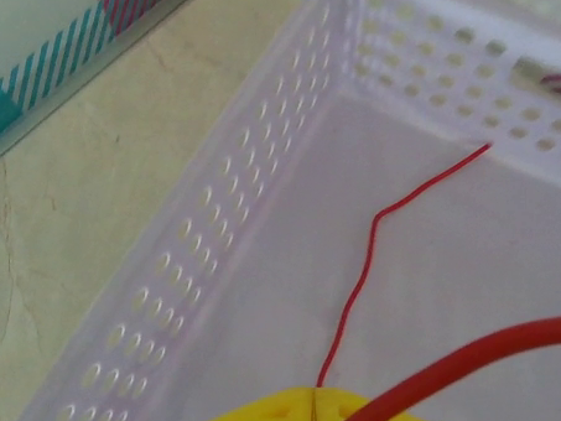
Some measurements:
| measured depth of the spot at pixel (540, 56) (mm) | 204 |
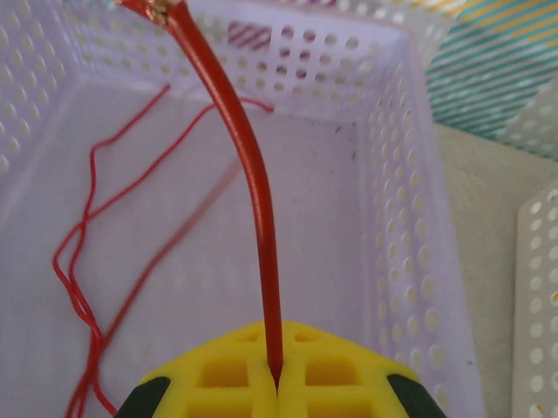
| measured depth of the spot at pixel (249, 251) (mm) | 219 |
